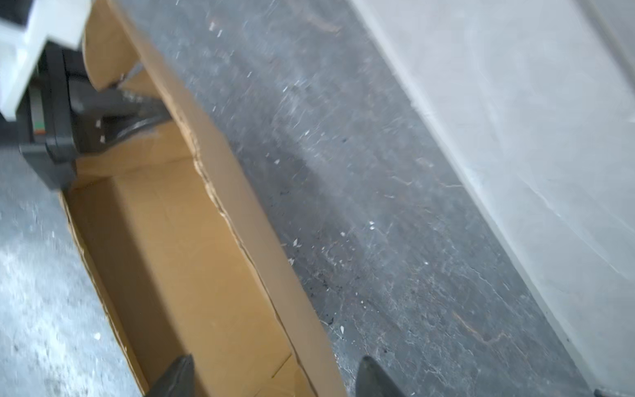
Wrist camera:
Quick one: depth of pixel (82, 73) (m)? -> Around 0.177 m
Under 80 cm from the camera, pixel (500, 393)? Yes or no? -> Yes
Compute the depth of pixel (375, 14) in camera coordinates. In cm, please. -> Around 55.0 cm
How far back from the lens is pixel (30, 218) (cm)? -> Around 25.4 cm
